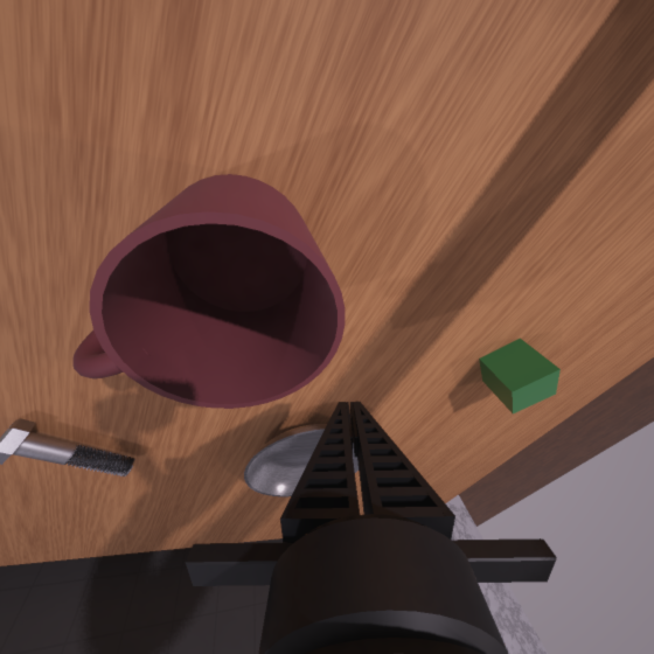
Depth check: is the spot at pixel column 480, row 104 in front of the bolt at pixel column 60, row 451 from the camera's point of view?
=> Yes
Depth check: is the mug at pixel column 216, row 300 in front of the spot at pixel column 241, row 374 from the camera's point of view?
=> No
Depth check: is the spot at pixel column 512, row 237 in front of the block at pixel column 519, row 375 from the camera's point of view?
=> Yes
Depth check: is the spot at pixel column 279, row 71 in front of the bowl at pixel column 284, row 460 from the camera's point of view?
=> Yes
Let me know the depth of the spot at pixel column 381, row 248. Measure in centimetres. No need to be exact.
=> I'd say 17 centimetres.
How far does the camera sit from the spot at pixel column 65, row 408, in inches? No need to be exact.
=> The spot at pixel column 65, row 408 sits about 8 inches away.
